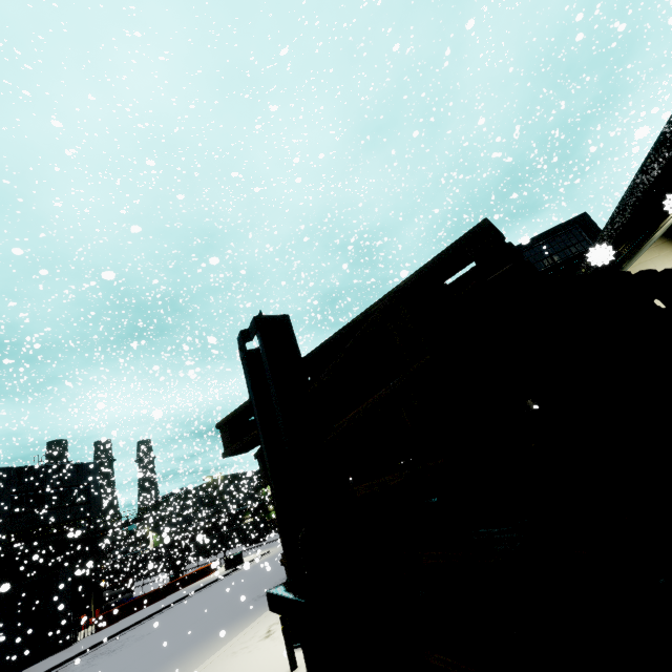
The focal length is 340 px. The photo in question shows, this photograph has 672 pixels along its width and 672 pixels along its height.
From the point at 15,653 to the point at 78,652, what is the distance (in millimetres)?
5032

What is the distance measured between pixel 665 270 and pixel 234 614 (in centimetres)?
2247

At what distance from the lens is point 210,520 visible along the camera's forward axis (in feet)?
250

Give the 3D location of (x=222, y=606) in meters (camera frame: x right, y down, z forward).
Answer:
(-6.87, 16.29, 20.25)

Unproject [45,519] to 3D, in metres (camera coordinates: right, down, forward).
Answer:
(-27.64, 17.44, 31.98)

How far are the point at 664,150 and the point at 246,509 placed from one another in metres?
90.7

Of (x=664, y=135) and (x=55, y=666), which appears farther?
(x=55, y=666)

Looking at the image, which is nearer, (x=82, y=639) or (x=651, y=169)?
(x=651, y=169)

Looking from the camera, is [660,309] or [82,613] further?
[82,613]

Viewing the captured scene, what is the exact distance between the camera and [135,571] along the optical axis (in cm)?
7594

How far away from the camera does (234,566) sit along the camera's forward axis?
34281 mm

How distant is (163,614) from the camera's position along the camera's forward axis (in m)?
24.4

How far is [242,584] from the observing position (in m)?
25.2

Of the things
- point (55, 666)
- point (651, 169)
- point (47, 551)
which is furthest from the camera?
point (47, 551)

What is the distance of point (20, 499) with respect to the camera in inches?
1224

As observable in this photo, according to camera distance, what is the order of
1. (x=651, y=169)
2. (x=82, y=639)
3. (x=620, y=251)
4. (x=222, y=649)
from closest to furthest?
(x=651, y=169)
(x=620, y=251)
(x=222, y=649)
(x=82, y=639)

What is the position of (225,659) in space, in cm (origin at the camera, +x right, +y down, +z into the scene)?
(-361, 1057, 1096)

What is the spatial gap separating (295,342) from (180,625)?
25.9 meters

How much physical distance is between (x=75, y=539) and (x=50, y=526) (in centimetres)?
263

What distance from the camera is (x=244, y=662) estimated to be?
10.2 metres

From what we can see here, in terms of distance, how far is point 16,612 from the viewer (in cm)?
2219

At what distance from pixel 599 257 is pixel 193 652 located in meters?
19.3

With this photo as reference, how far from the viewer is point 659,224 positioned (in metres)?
6.51
